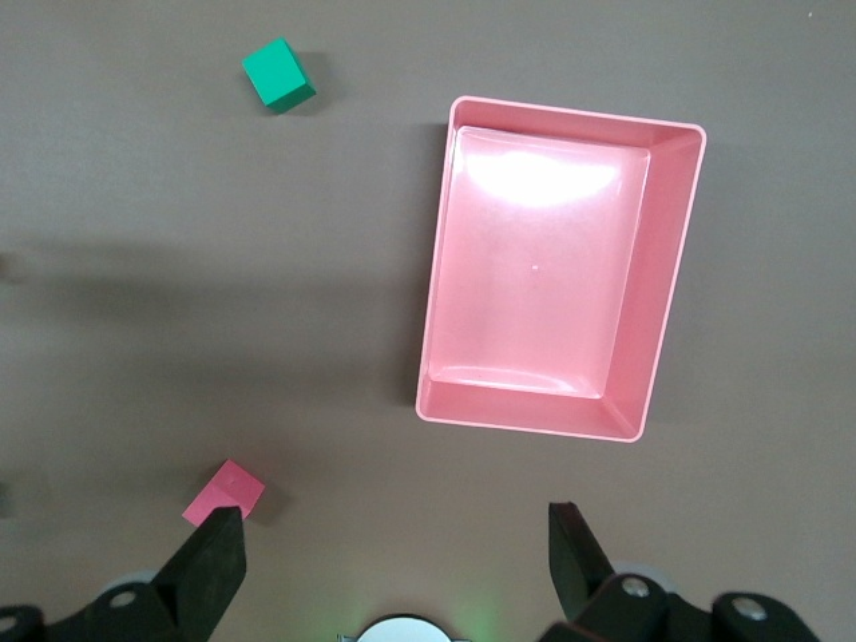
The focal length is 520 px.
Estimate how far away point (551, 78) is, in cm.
56.3
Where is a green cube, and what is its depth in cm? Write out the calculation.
Location: (281, 80)
Endpoints: (255, 89), (300, 64)
Apparent span = sqrt((300 - 255)^2 + (89 - 64)^2) = 51 px
Actual span: about 5.3 cm
Depth = focal length * actual span / apparent span = 520 * 5.3 / 51 = 54.0 cm
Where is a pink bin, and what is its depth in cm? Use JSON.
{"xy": [566, 203], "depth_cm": 59.4}
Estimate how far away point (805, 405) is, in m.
0.648
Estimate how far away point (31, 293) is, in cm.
62.8
